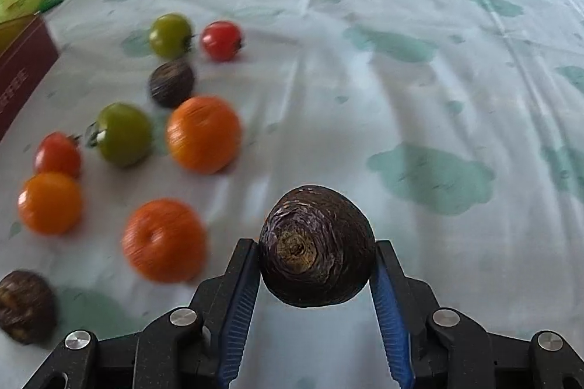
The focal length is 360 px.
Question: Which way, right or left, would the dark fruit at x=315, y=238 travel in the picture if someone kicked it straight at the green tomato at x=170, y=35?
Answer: left

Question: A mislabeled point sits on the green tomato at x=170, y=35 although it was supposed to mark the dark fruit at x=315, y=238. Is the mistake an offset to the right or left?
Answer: left

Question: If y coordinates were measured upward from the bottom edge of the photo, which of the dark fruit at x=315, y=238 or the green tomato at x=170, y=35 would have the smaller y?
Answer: the dark fruit

